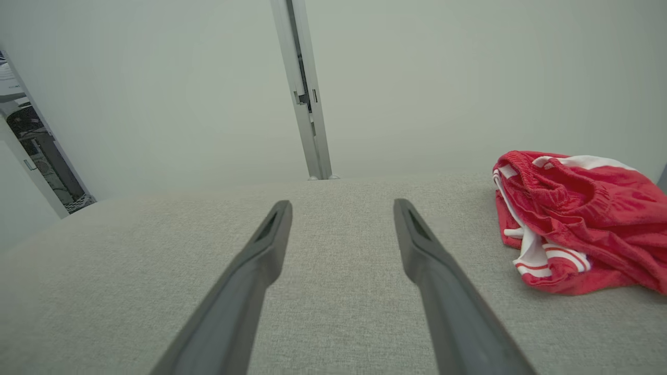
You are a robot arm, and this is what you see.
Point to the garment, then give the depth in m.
column 578, row 223, 0.214 meters
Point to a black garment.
Not in the image
